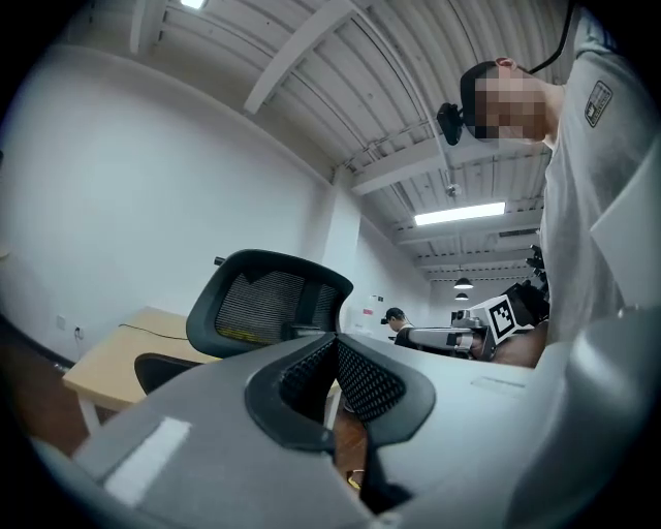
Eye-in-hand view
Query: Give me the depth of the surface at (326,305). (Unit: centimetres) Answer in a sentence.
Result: The camera is 32.2cm from the surface at (326,305).
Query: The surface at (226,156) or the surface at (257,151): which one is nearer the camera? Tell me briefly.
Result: The surface at (226,156).
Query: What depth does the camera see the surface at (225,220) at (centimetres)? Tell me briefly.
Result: 110.6cm from the camera.
